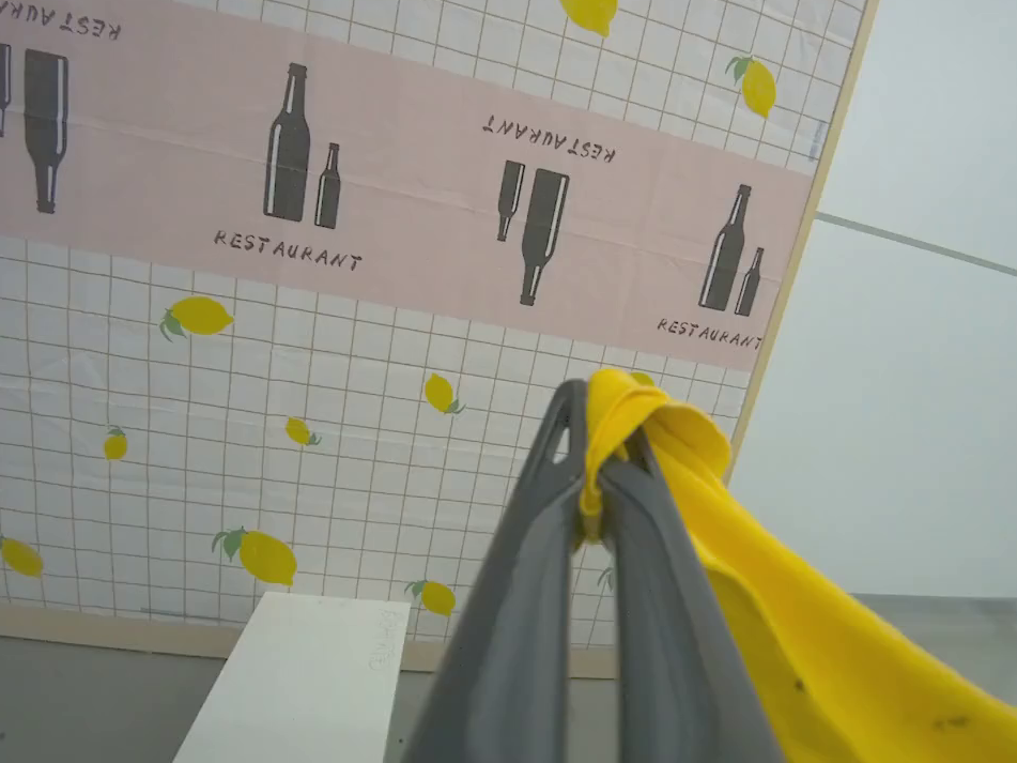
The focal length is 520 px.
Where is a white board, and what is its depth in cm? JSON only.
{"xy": [302, 695], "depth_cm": 64.9}
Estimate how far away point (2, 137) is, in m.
0.57
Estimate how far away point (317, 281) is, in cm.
68.1
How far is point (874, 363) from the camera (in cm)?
109.0
